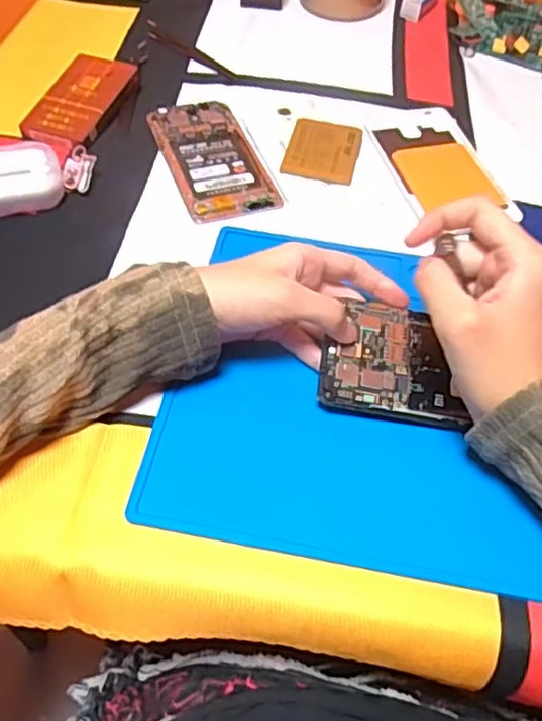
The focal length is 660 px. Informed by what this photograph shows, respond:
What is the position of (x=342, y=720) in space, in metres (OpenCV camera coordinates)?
(0.037, 0.186, 0.342)

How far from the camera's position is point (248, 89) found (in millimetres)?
588

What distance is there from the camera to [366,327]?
1.291 ft

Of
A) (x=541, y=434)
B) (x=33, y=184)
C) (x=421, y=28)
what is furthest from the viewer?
(x=421, y=28)

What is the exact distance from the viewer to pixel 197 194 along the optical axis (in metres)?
0.489

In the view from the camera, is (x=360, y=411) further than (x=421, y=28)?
No

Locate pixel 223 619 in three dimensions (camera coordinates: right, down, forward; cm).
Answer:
(-2.4, 12.9, 32.9)

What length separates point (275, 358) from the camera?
0.398 m

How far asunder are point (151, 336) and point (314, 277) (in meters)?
0.102

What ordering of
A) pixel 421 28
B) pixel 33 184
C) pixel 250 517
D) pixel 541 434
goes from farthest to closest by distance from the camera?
pixel 421 28 > pixel 33 184 > pixel 250 517 > pixel 541 434

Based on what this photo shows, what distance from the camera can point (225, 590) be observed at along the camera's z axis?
32.3 cm

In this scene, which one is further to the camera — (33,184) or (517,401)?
(33,184)

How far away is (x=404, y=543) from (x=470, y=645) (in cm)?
5.8

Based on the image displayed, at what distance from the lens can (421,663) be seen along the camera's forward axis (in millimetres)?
320

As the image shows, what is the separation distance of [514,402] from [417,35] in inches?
19.63

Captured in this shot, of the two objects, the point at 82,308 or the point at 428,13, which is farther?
the point at 428,13

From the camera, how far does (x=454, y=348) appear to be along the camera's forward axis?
0.313 meters

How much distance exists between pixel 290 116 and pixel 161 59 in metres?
0.146

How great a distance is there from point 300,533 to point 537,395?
0.140m

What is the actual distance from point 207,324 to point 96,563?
13.2 cm

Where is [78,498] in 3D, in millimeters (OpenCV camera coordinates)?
(-100, 72, 343)

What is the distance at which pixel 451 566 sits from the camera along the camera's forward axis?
34.1 centimetres

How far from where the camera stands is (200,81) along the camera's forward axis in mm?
597
